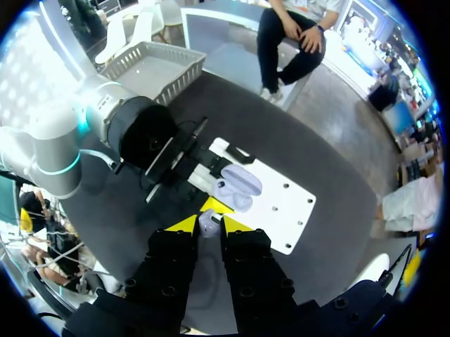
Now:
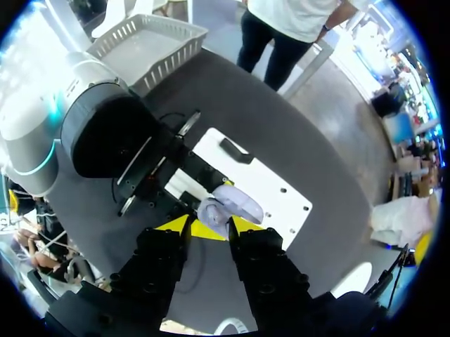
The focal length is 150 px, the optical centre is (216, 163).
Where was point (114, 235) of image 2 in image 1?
[132, 238]
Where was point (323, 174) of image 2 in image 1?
[322, 168]
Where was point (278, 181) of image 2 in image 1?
[280, 178]
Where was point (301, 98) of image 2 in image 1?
[300, 107]
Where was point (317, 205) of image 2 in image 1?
[321, 197]
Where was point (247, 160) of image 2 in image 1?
[250, 161]
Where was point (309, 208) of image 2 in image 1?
[313, 201]
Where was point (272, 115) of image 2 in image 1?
[268, 122]
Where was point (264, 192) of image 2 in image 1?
[268, 188]
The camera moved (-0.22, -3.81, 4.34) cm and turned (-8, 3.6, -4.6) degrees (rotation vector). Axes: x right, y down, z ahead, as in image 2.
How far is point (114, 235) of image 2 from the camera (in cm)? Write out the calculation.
Match in image 1: (132, 238)
Lens distortion: too large to triangulate
Depth ≈ 24.6 cm
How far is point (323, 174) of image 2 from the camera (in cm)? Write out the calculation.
Match in image 1: (322, 168)
Lens distortion: too large to triangulate
Depth ≈ 30.2 cm
